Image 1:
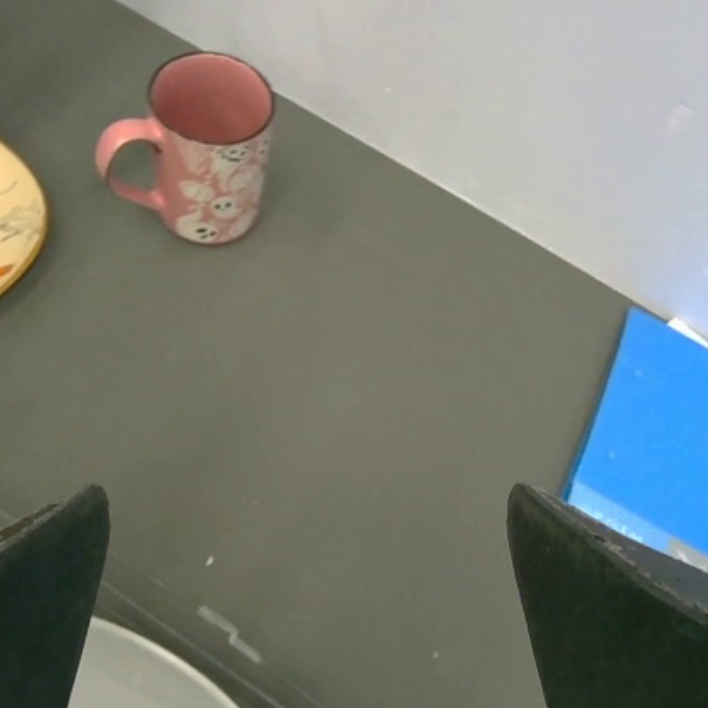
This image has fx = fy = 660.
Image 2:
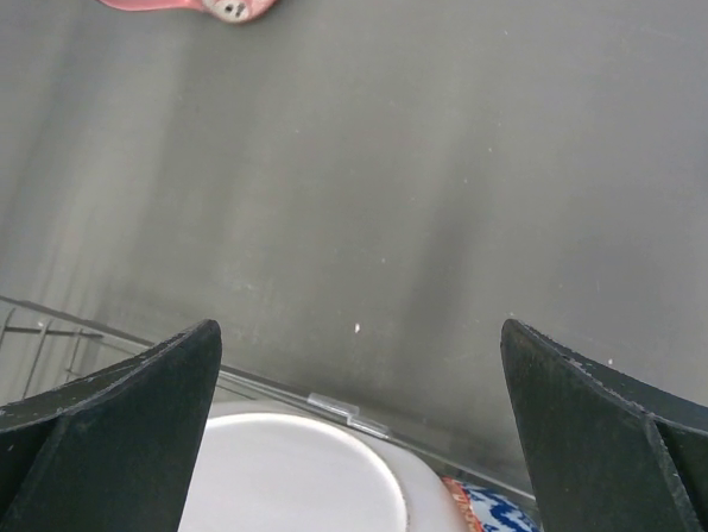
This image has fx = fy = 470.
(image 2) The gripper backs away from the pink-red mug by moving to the right.
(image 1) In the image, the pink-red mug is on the left.
